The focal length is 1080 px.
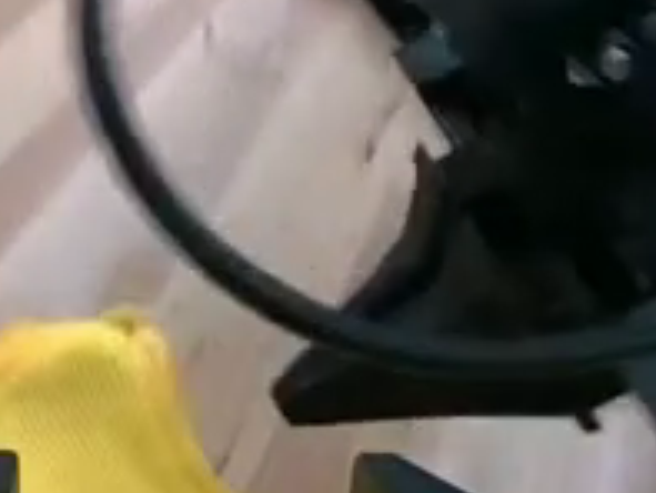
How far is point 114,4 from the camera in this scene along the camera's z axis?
36.3 cm

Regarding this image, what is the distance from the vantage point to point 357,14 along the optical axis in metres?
0.491

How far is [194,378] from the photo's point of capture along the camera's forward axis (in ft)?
1.019

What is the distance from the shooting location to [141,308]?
30.6 cm

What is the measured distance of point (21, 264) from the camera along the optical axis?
280 mm

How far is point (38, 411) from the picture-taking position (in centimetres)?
23.1

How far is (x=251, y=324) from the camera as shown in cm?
34.1

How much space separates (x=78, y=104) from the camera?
326mm

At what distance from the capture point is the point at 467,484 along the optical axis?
1.287ft

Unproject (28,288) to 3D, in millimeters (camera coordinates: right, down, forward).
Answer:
(-80, 11, 278)
